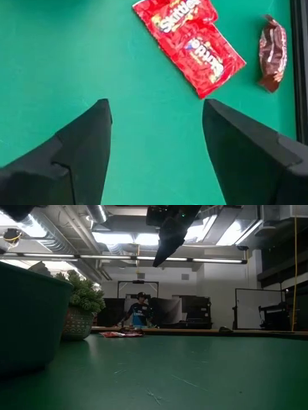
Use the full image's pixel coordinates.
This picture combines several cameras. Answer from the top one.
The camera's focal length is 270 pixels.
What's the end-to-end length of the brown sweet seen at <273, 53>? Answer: Estimated 9.0 centimeters.
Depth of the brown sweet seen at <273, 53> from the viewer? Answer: Looks like 32.1 centimeters.
